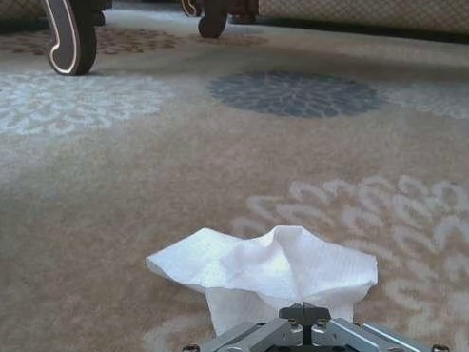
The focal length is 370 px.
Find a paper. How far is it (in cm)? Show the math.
Location: (264, 268)
Opposite edges: (177, 283), (377, 275)
Apparent size = √((377 − 177)² + (283 − 275)²) = 200 px
True size ≈ 14.9 cm
Depth = focal length × true size / apparent size = 370 × 14.9 / 200 = 27.6 cm
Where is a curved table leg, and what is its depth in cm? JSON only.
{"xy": [69, 40], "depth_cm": 74.9}
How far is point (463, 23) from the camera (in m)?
1.52
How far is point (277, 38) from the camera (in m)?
1.43
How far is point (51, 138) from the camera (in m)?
0.50
